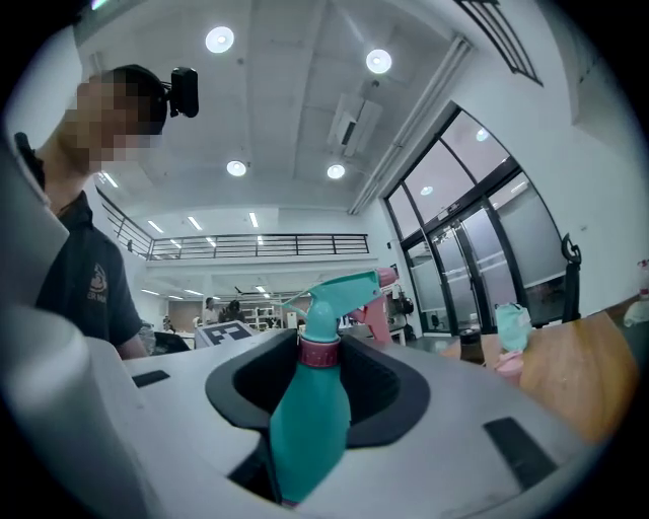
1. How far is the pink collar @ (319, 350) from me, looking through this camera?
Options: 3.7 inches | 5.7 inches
3.7 inches
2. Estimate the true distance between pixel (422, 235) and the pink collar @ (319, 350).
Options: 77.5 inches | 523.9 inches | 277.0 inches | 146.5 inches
146.5 inches
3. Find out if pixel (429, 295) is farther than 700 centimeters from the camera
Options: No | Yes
No
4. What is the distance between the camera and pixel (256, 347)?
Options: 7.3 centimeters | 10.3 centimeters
7.3 centimeters
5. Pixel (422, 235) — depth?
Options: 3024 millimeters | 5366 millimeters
3024 millimeters
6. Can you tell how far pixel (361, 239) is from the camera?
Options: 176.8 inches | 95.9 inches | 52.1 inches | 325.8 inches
176.8 inches
